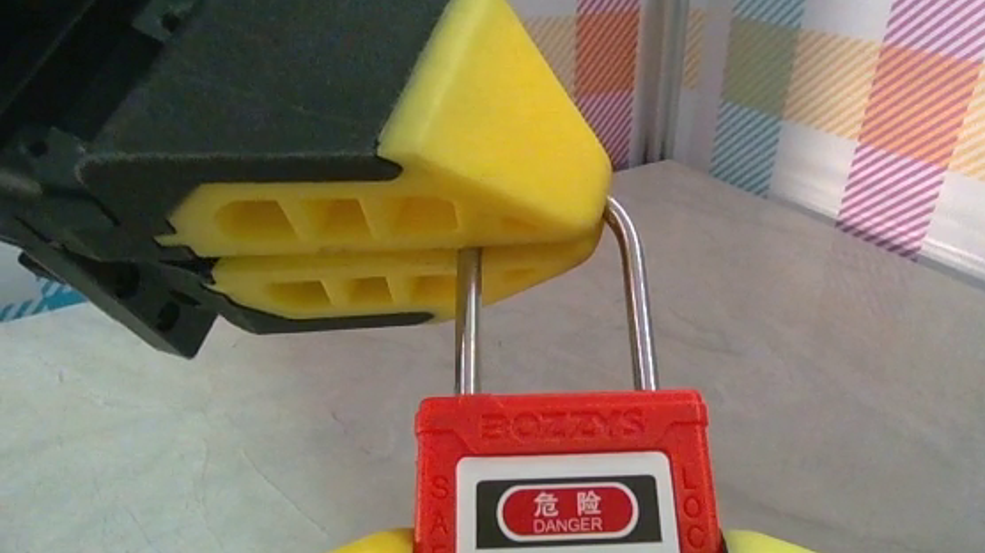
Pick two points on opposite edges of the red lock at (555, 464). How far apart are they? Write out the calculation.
Real span: about 3.6 cm
Edges: (418, 464), (709, 464)
Span in the image = 709 - 418 = 291 px
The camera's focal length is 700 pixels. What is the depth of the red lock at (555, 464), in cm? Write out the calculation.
Distance from the camera = focal length * real span / span in the image = 700 * 3.6 / 291 = 8.7 cm
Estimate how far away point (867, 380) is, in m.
0.458
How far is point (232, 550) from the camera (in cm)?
33.1
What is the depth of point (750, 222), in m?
0.671
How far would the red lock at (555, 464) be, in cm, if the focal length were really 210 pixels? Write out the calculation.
Distance from the camera = focal length * real span / span in the image = 210 * 3.6 / 291 = 2.6 cm
